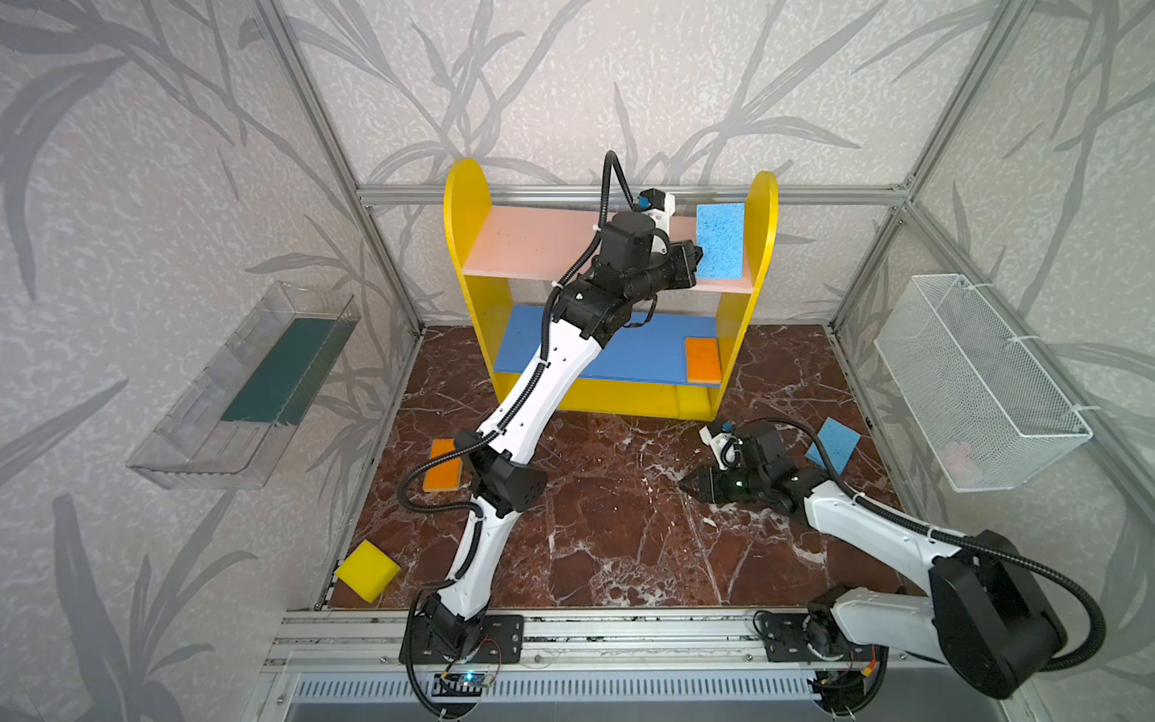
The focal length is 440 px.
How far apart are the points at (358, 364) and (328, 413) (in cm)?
14.6
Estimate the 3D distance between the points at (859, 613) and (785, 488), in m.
0.183
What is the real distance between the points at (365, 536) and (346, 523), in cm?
10.9
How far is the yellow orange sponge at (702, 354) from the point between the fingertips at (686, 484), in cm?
27.7
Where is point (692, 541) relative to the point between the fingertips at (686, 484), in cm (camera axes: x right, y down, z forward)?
1.1, 11.1, 0.1
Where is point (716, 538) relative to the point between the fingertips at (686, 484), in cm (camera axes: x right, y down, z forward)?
5.9, 10.6, 0.6
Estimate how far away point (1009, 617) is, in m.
0.432
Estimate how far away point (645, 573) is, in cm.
82.3
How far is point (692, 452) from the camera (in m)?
0.987
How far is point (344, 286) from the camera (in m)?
0.960
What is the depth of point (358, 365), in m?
1.018
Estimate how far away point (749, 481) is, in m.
0.728
